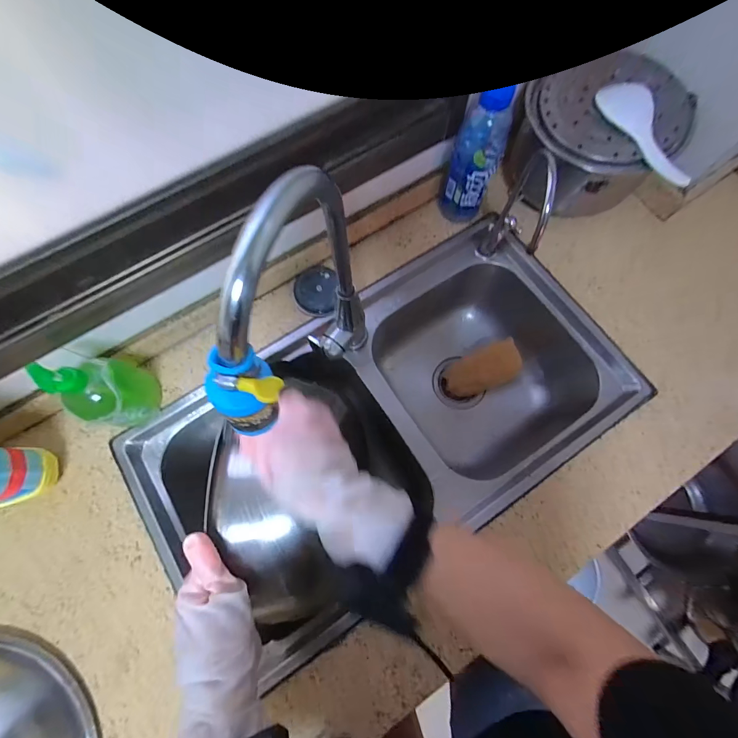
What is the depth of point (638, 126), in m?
0.459
